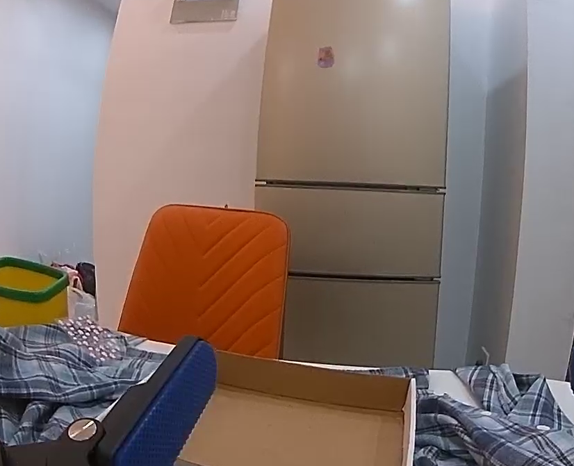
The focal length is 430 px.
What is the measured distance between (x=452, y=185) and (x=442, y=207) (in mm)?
539

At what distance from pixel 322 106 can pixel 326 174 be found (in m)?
0.18

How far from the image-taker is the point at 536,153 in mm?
1079

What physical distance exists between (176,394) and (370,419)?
33.7cm

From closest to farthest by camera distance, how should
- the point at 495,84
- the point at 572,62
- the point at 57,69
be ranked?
the point at 572,62, the point at 495,84, the point at 57,69

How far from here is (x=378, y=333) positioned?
1.14 meters

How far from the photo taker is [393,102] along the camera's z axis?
1.07 m

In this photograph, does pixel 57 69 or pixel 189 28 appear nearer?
pixel 189 28

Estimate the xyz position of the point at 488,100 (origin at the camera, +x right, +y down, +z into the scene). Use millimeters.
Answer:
(759, -518, 1457)

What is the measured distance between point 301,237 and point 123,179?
3.395 feet

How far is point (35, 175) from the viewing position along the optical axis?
2838mm

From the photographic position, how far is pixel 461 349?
1619 millimetres

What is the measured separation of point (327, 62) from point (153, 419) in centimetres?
113.7

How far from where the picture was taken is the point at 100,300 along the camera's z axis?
1.89 m

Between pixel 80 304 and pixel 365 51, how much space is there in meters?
2.17

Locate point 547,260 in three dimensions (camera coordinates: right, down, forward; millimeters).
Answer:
(766, 89, 1100)

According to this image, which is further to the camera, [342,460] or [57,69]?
[57,69]

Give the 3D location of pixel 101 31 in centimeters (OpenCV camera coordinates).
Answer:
(-172.6, -168.0, 320.4)

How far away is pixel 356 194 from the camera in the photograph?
1115mm

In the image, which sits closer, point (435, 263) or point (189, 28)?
point (435, 263)

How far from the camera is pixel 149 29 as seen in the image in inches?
67.53

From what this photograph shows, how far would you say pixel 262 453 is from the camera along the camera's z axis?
330mm

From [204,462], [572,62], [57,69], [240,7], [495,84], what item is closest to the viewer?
[204,462]
